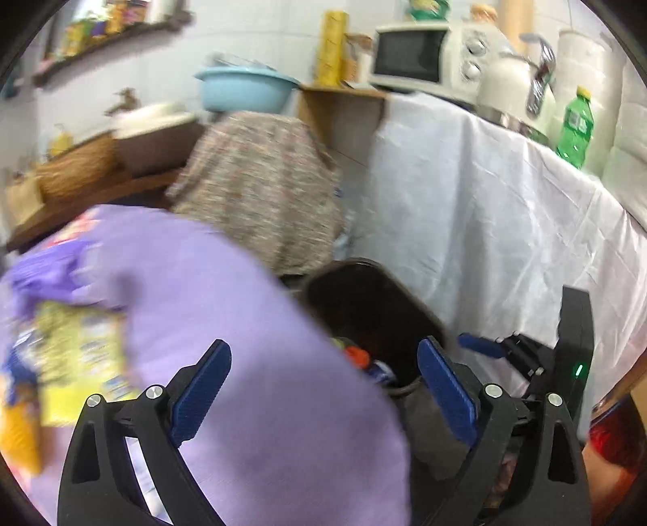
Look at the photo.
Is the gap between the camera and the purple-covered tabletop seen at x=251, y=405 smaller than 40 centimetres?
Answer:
Yes
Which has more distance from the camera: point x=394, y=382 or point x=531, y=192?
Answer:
Point x=394, y=382
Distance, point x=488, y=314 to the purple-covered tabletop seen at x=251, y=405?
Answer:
40.1 centimetres
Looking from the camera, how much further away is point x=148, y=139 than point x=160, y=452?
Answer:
38.6 centimetres
